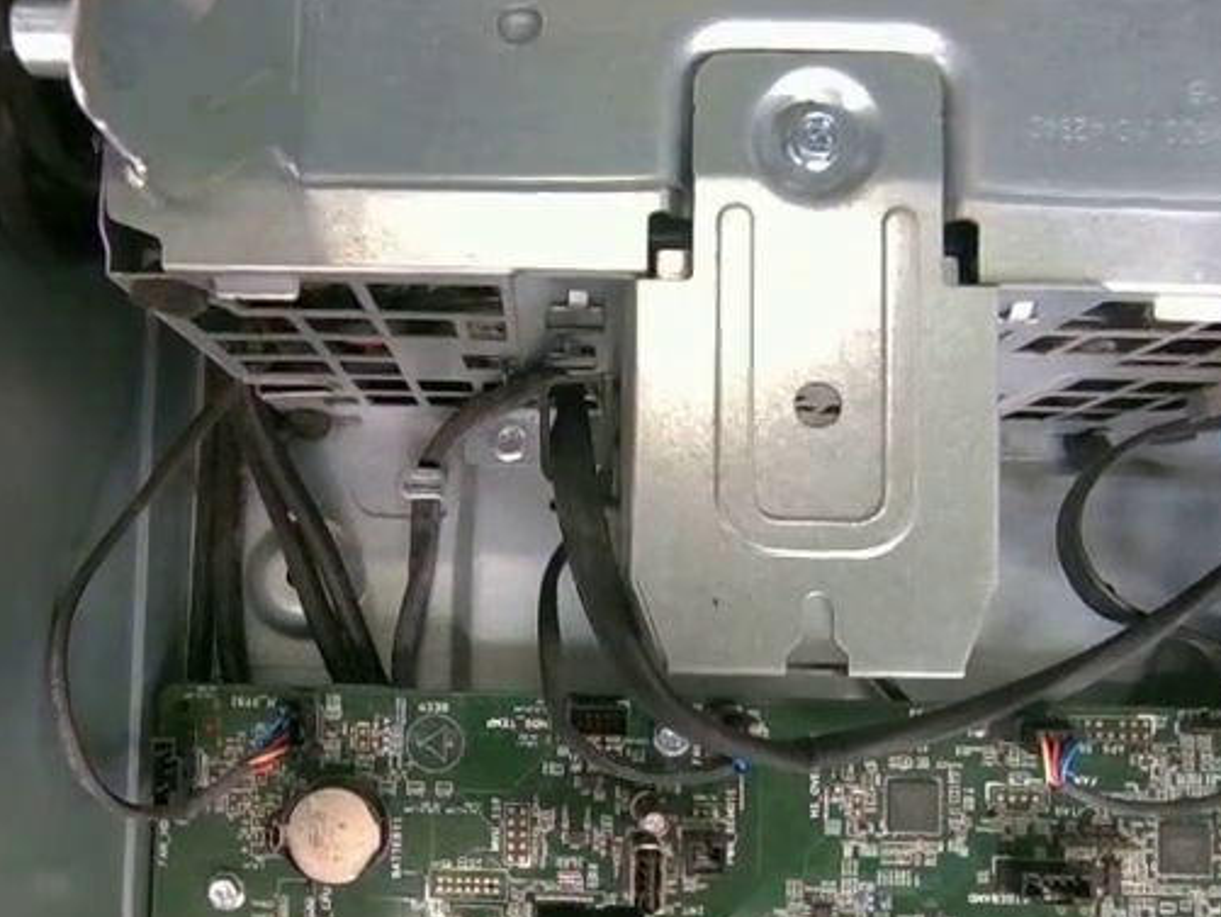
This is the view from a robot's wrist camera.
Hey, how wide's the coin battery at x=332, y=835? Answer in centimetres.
about 2.0 centimeters

